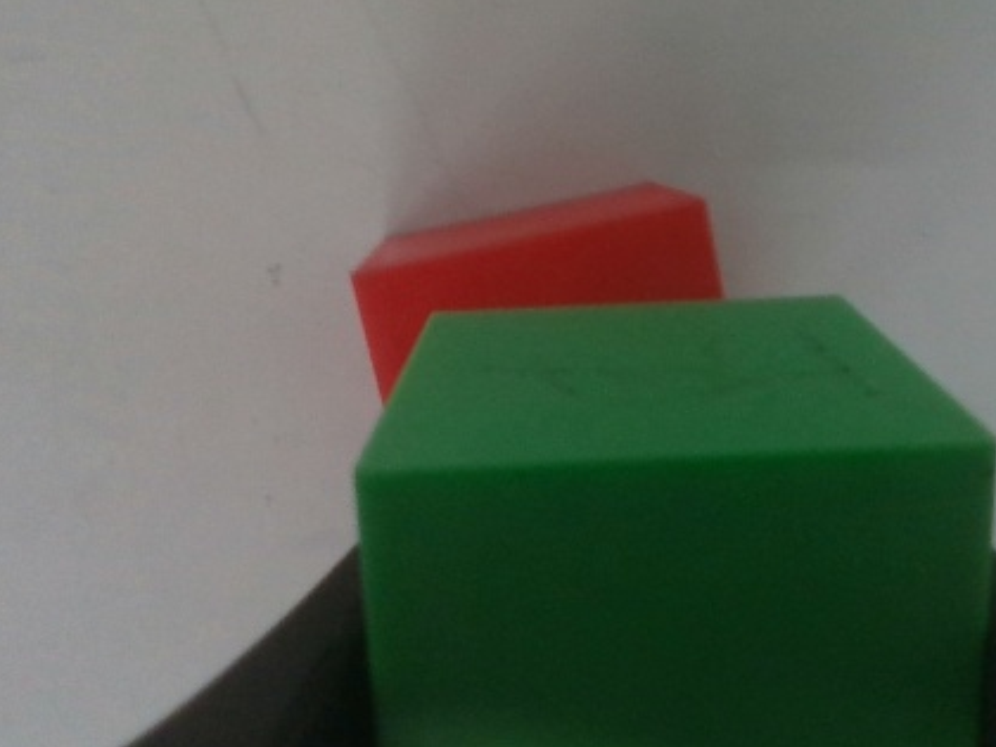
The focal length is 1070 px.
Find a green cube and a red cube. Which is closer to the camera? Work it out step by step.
Green cube: pixel (672, 482), depth ≈ 9.0 cm
Red cube: pixel (605, 247), depth ≈ 15.6 cm
Comparison: 9.0 < 15.6
Closer: green cube
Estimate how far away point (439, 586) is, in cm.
9.0
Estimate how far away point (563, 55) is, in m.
0.193
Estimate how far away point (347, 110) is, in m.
0.188
